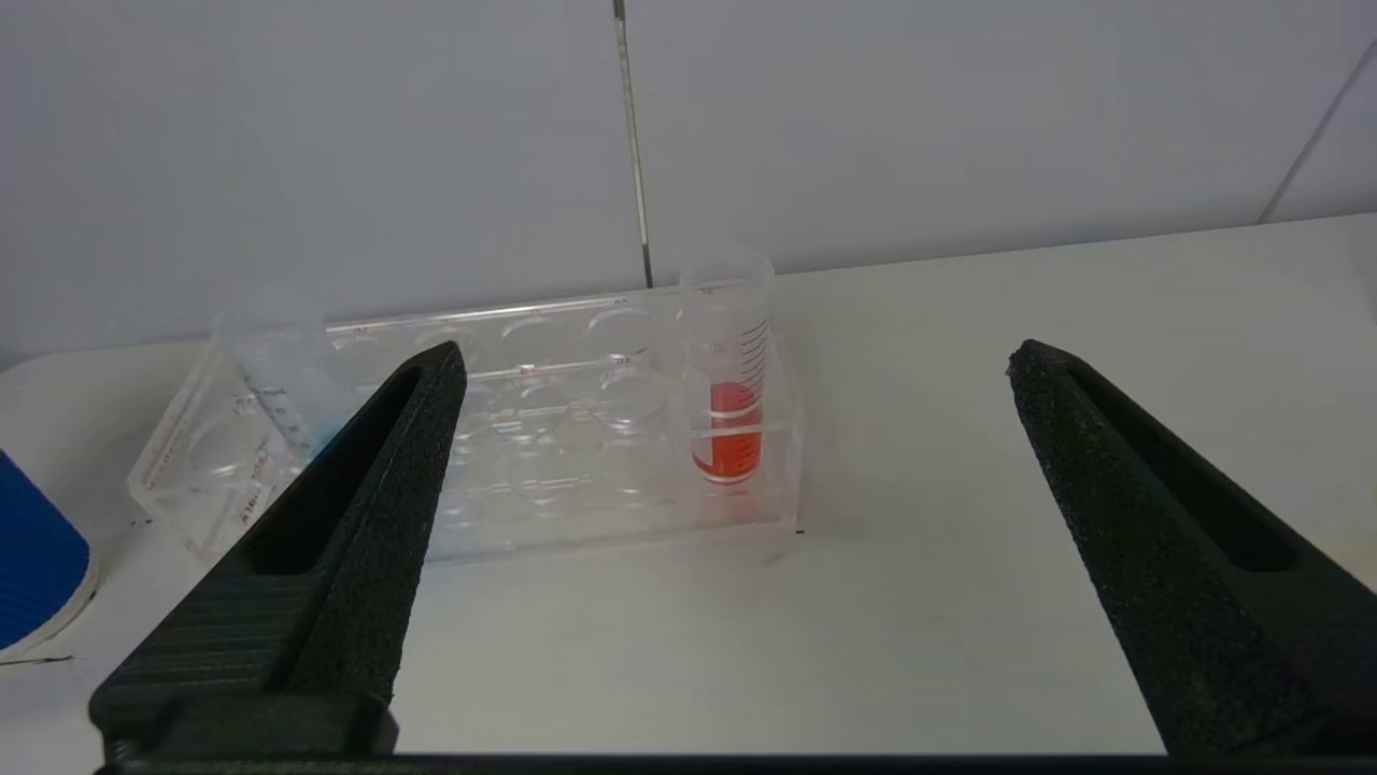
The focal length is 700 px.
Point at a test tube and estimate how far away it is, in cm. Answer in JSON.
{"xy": [734, 337], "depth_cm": 22.9}
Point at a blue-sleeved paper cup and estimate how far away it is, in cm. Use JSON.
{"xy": [45, 550], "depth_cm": 28.7}
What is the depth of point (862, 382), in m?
0.373
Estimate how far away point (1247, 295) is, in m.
0.409
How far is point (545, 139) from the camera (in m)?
0.360
